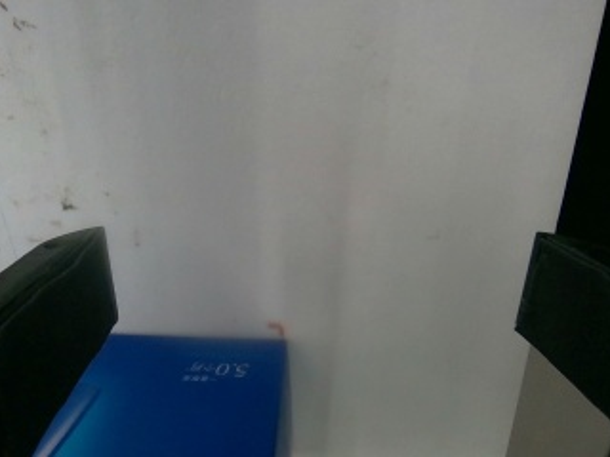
Which is nearer to the camera, would you say: the spot at pixel (x=368, y=119) or the spot at pixel (x=313, y=305)? the spot at pixel (x=368, y=119)
The spot at pixel (x=323, y=301) closer than the spot at pixel (x=284, y=145)? no
At what distance from the camera does the spot at pixel (x=454, y=414) appear? about 26.7 cm
Depth reading at the spot at pixel (x=178, y=153)? about 20.6 cm
What distance separates the spot at pixel (x=229, y=284) from the camera? about 23.4 cm
